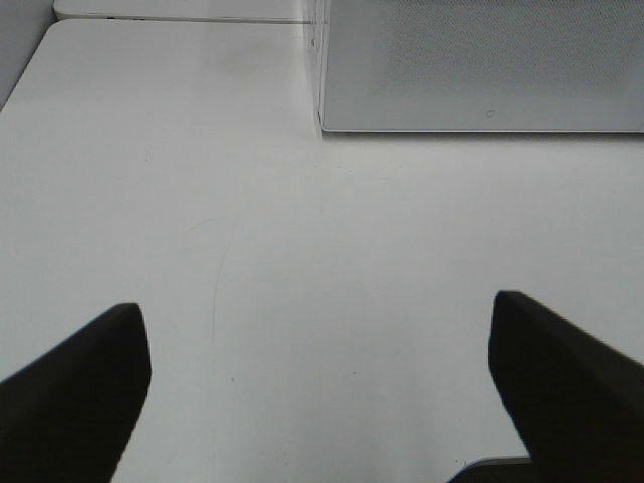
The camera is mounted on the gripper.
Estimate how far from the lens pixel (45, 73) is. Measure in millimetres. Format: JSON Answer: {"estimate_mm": 596}
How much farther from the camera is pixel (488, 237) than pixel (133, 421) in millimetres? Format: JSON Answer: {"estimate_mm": 339}
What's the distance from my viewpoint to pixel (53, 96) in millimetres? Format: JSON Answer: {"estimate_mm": 567}
